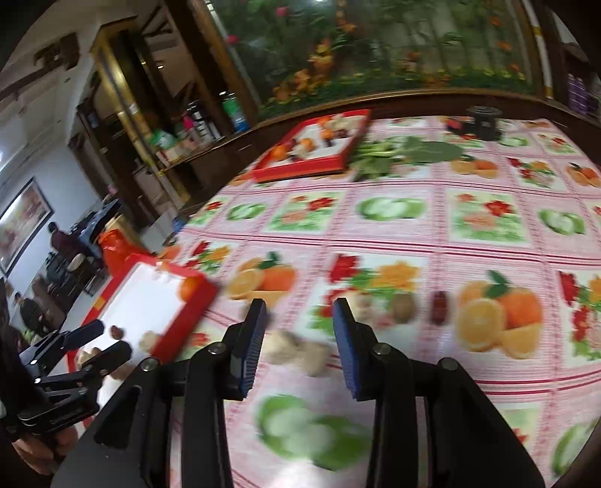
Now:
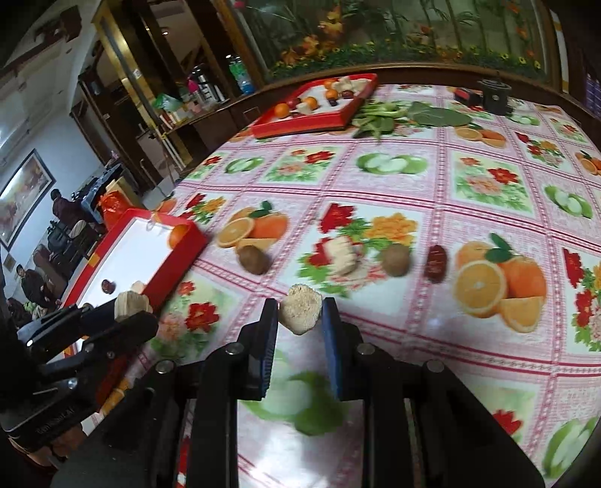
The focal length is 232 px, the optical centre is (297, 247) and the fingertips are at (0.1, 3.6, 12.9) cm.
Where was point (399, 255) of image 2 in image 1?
[406, 304]
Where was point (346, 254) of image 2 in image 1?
[358, 308]
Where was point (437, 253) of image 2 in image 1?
[440, 300]
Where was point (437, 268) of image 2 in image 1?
[441, 313]
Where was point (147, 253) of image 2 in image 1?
[156, 302]
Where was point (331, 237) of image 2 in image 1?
[340, 288]
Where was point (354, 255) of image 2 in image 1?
[363, 306]
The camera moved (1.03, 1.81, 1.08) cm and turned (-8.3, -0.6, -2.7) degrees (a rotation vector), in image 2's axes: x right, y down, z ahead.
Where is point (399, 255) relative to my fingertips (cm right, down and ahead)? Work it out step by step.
Same point in image 1: (406, 304)
Lens distortion: too large to triangulate
Estimated depth ~ 14.4 cm
Right of the camera ~ 6.8 cm
Down from the camera ~ 0.5 cm
Offset = (right, down, depth) - fingertips = (6.8, 0.5, 14.4) - (0.1, 3.6, 12.9) = (6.7, -3.1, 1.5) cm
If I closed now, would that point be between the fingertips? no
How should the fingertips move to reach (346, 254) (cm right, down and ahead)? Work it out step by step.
Same point in image 1: (358, 308)
Lens distortion: too large to triangulate
Estimated depth ~ 15.9 cm
Right of the camera = (x - centre x) * depth / focal length = (346 - 297) * 15.9 / 232 = 3.4 cm
Down from the camera = (y - centre y) * depth / focal length = (254 - 247) * 15.9 / 232 = 0.5 cm
Offset = (right, down, depth) - fingertips = (3.4, 0.5, 15.9) - (0.1, 3.6, 12.9) = (3.3, -3.1, 3.0) cm
If I closed now, would that point be between the fingertips? no
